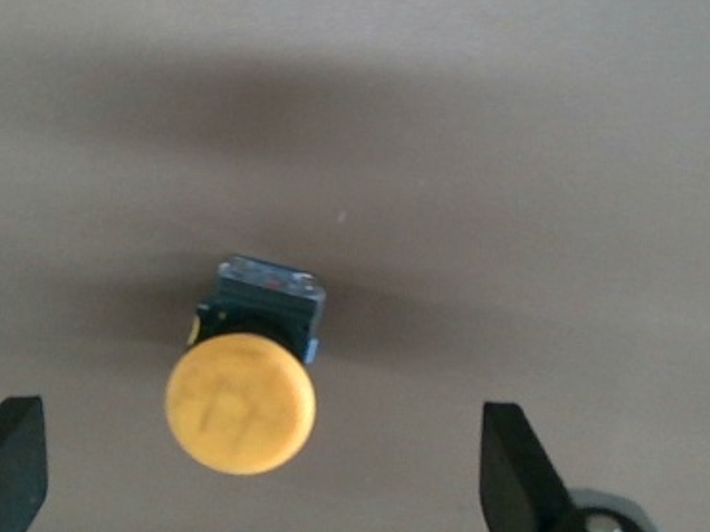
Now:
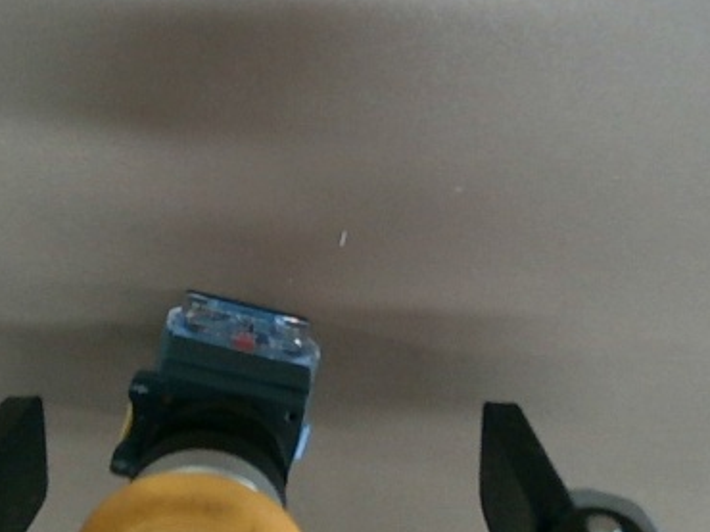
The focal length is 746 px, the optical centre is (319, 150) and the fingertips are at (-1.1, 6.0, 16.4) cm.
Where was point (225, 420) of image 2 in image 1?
[260, 322]
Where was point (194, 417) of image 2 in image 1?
[240, 321]
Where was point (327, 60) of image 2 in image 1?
[334, 98]
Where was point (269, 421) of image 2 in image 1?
[290, 327]
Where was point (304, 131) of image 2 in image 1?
[316, 146]
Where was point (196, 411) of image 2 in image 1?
[241, 318]
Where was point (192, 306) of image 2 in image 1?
[236, 263]
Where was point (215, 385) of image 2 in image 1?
[253, 306]
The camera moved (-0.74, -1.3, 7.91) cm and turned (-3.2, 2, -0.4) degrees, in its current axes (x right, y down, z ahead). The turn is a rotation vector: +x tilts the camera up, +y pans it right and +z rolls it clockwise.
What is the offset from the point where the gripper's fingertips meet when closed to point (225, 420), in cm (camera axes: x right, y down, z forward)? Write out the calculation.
In image 1: (260, 322)
Lens distortion: small
Without the rotation = (260, 322) rotated by (3.2, -2, 0.4) degrees = (233, 279)
Parallax in y = 279 - 420 = -141 px
Pixels from centre = 279 - 150 = 129 px
Depth = (focal length * move down - pixels from centre * move ahead) / parallax = (746 * (-1.3) - 129 * 7.91) / (-141) = (-969.8 - 1020.39) / (-141) = -1990.19 / (-141) = 14.1 cm
Right of the camera = (x - centre x) * depth / focal length = (225 - 319) * 14.1 / 746 = -1.8 cm
Down from the camera = (y - centre y) * depth / focal length = (420 - 150) * 14.1 / 746 = 5.1 cm
From the fingertips = (right, down, depth) - fingertips = (-1.8, 5.1, 14.1) - (-1.1, 6.0, 16.4) = (-0.7, -0.9, -2.3) cm
Between the fingers? maybe
